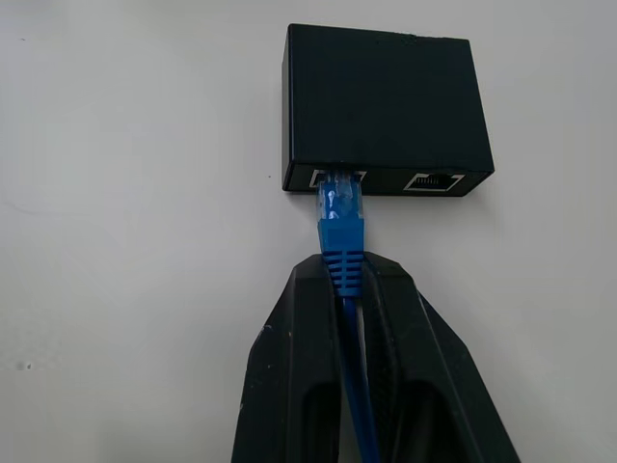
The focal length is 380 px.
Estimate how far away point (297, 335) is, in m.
0.063
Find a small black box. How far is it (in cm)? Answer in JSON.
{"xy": [382, 105], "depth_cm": 9.9}
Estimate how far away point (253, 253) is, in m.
0.103
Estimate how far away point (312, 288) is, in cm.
7.5
